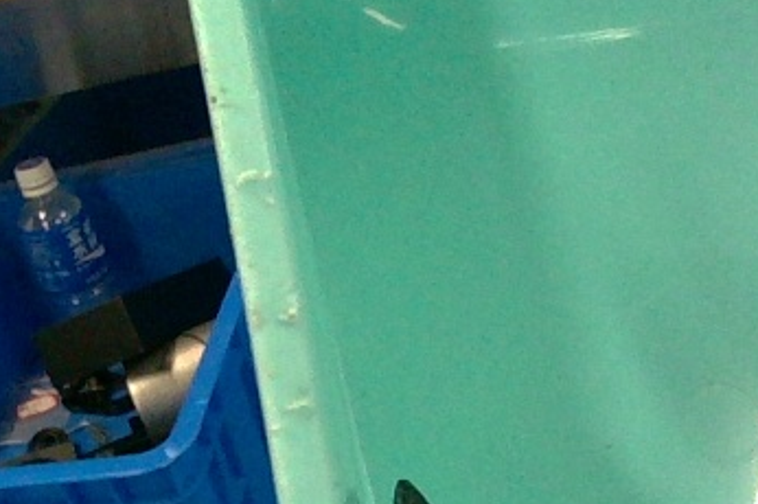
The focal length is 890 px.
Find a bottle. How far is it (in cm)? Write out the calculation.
Pixel: (69, 266)
Endpoints: (27, 249), (88, 218)
Size in pixels = √((88 − 27)² + (249 − 218)²) = 68 px
Real size ≈ 5.7 cm
Depth = focal length × real size / size in pixels = 890 × 5.7 / 68 = 74.6 cm
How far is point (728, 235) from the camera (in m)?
0.155
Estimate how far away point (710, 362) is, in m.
0.153
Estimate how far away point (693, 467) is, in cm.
15.2
